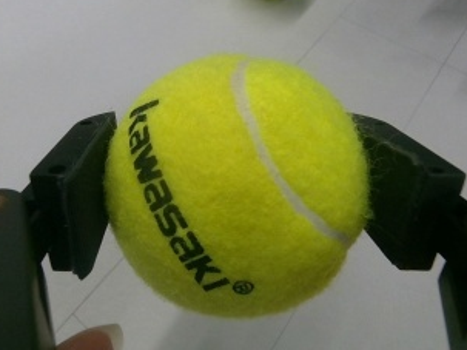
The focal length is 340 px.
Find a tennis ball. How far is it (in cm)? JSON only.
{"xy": [236, 173], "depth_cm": 7.2}
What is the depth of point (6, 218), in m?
0.07
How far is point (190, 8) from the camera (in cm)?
29.8
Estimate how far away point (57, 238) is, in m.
0.08
